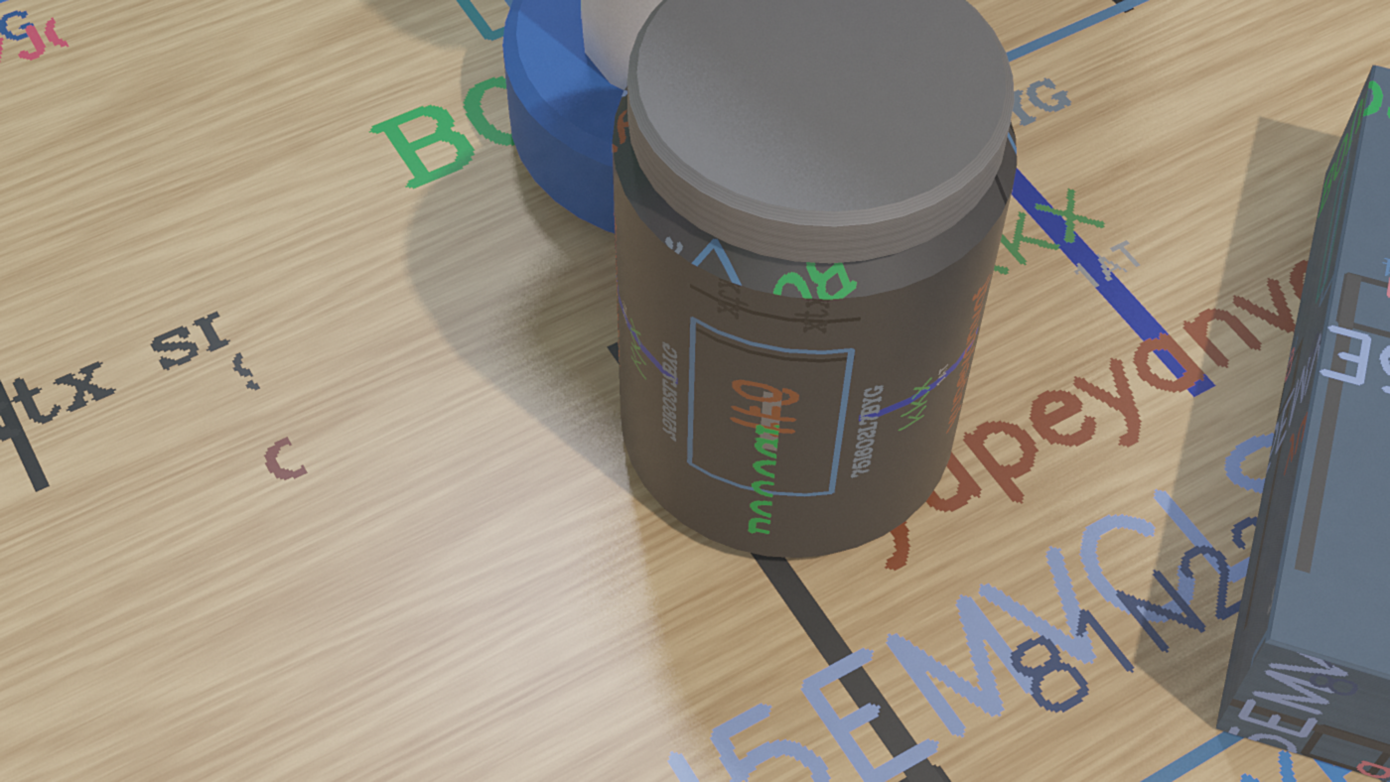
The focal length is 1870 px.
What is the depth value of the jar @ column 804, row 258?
0.361 meters
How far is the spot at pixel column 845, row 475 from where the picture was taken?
0.421 meters
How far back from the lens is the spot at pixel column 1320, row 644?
0.394 meters
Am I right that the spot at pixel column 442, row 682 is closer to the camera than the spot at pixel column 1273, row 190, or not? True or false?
true
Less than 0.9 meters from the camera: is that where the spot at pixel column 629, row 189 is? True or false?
true
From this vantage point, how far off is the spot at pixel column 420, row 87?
0.544 meters
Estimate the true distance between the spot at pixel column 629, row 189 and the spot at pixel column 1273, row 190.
0.230 meters
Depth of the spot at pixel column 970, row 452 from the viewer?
0.474 meters
